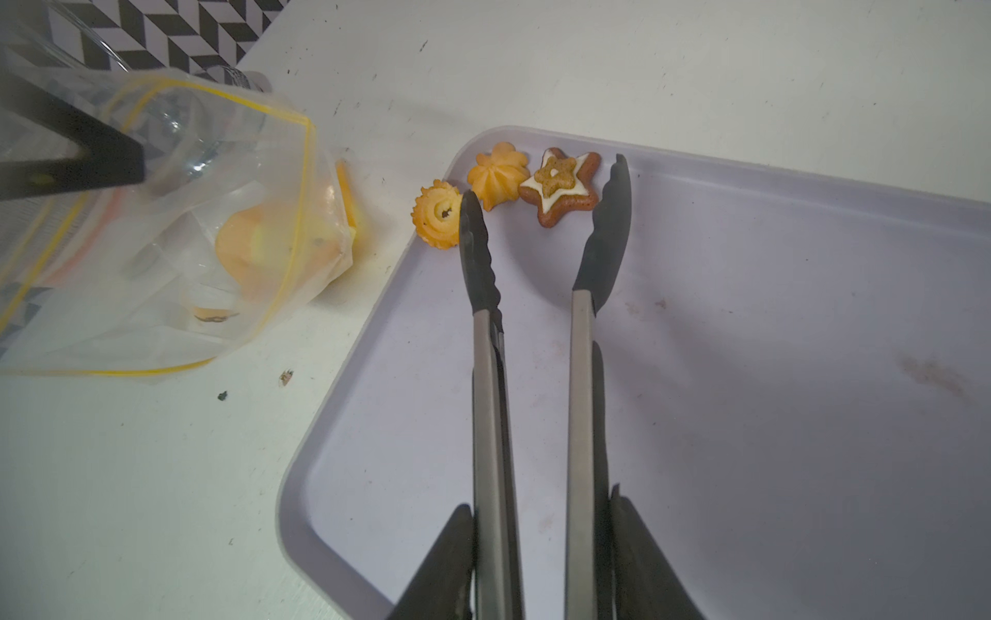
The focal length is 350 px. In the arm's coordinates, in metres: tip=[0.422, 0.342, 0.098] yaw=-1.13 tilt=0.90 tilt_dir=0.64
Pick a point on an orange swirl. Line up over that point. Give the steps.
Orange swirl: pixel (498, 180)
Where the gripper would land: (512, 517)
Offset right in the picture ≈ -0.024 m
Offset up in the picture ≈ 0.174 m
Picture right, in the arm's axes = (cos(yaw), sin(yaw)) = (cos(-1.13), sin(-1.13)) = (0.427, -0.904)
Picture up, in the arm's axes = (-sin(yaw), cos(yaw)) = (0.904, 0.427)
Move = offset right × picture right + offset up × picture up = -0.024 × (0.427, -0.904) + 0.174 × (0.904, 0.427) = (0.147, 0.096) m
Target = tip + move = (0.422, 0.342) + (0.147, 0.096) = (0.569, 0.438) m
Length of the move = √(0.147² + 0.096²) = 0.176 m
Lined up to begin with (within 0.02 m)? 0.176 ≥ 0.02, so no
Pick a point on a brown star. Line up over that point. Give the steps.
Brown star: pixel (559, 185)
Where the gripper would land: (512, 517)
Offset right in the picture ≈ 0.015 m
Offset up in the picture ≈ 0.160 m
Picture right, in the arm's axes = (cos(yaw), sin(yaw)) = (cos(-1.13), sin(-1.13)) = (0.427, -0.904)
Picture up, in the arm's axes = (-sin(yaw), cos(yaw)) = (0.904, 0.427)
Move = offset right × picture right + offset up × picture up = 0.015 × (0.427, -0.904) + 0.160 × (0.904, 0.427) = (0.151, 0.055) m
Target = tip + move = (0.422, 0.342) + (0.151, 0.055) = (0.573, 0.397) m
Length of the move = √(0.151² + 0.055²) = 0.161 m
Lined up to begin with (within 0.02 m)? 0.161 ≥ 0.02, so no
